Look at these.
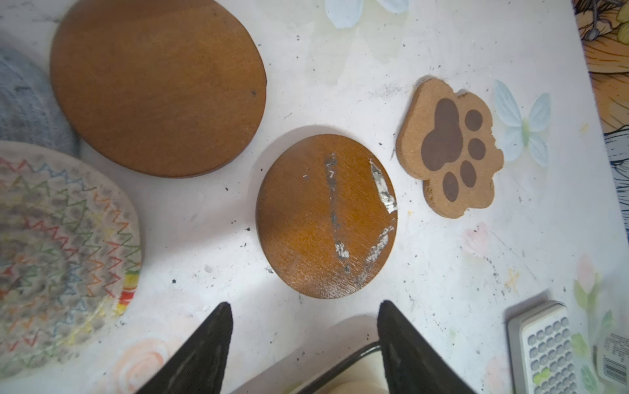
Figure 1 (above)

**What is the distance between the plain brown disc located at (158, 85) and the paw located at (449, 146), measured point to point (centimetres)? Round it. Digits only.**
23

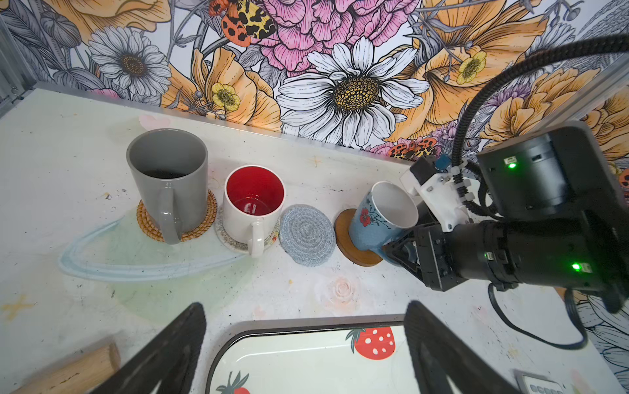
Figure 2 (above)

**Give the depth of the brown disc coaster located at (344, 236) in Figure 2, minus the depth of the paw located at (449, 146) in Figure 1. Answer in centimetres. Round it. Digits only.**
20

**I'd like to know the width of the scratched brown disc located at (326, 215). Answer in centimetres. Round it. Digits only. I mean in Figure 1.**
11

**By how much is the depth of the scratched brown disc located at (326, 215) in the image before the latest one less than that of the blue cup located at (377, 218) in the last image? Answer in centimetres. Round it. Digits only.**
16

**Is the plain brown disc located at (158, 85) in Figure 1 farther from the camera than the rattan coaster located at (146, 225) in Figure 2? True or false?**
False.

